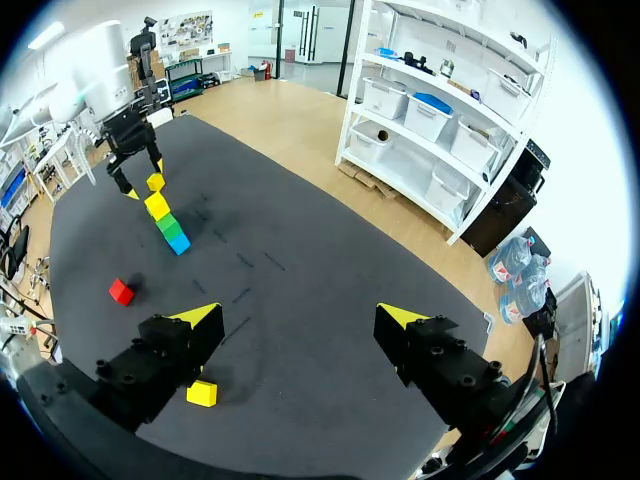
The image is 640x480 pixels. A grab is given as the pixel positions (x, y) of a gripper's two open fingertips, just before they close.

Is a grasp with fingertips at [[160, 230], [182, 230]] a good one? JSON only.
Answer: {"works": false, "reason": "finger_hits_object"}

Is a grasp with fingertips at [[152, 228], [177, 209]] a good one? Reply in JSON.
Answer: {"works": true}

